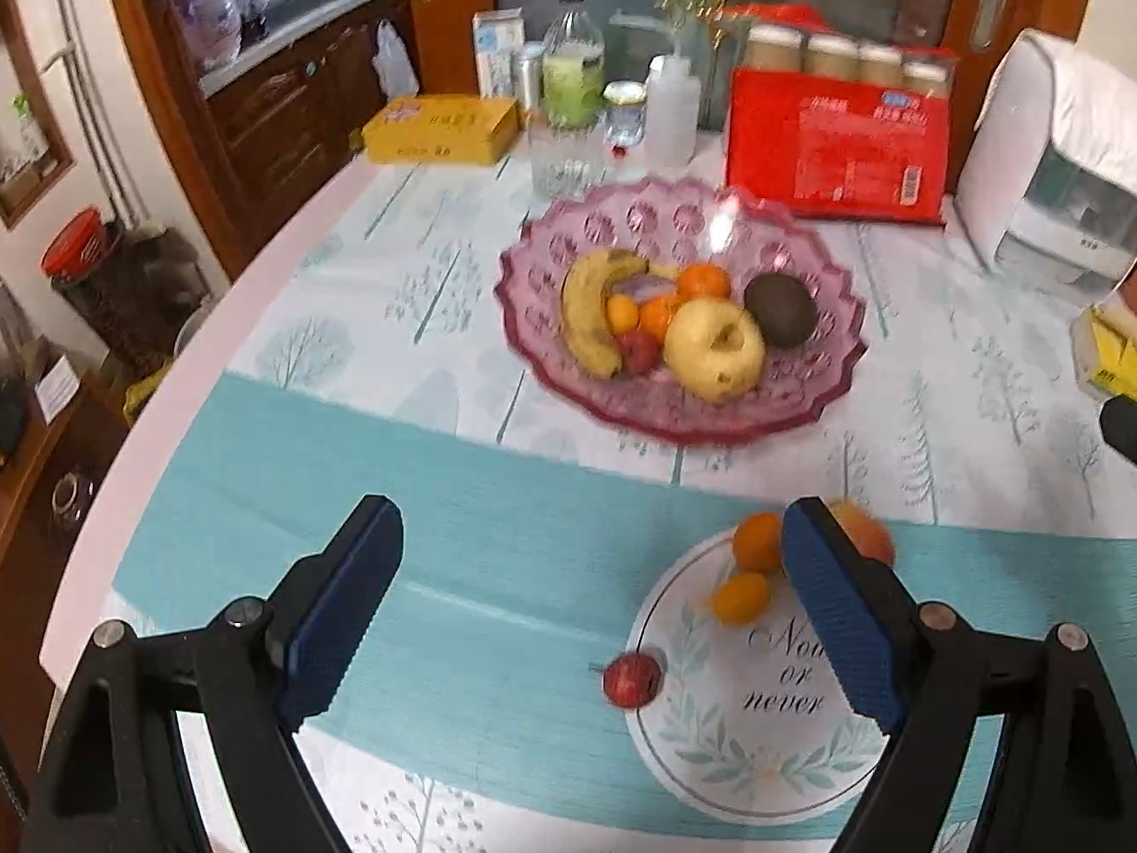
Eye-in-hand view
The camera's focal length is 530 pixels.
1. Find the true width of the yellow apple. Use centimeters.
7.2
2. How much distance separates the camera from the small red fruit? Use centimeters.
24.8
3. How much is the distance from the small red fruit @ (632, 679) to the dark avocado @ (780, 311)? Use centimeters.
26.1
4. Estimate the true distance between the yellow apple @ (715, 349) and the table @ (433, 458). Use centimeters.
21.1
